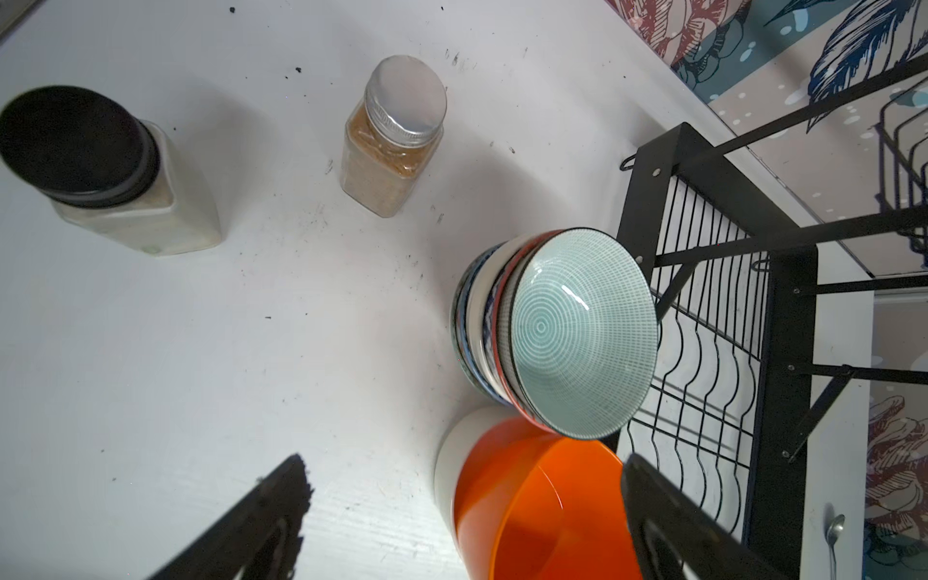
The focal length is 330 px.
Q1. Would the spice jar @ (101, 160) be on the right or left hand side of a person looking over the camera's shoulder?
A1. Left

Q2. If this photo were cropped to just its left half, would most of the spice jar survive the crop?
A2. Yes

